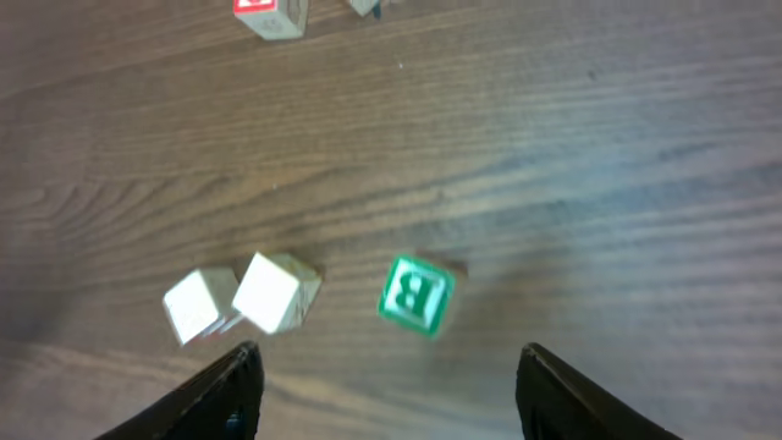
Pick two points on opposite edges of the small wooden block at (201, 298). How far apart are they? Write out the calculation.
Physical span ~ 3.5 cm
Endpoints: (193, 272), (213, 332)
Apparent span = sqrt((213 - 193)**2 + (332 - 272)**2) = 63 px
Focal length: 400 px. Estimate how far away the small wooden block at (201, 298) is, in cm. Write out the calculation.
Depth = focal length * physical span / apparent span = 400 * 3.5 / 63 = 22.2 cm
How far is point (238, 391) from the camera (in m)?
0.08
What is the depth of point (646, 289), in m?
0.17
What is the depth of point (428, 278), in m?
0.17
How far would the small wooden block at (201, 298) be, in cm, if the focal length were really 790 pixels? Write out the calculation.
Depth = focal length * physical span / apparent span = 790 * 3.5 / 63 = 43.9 cm
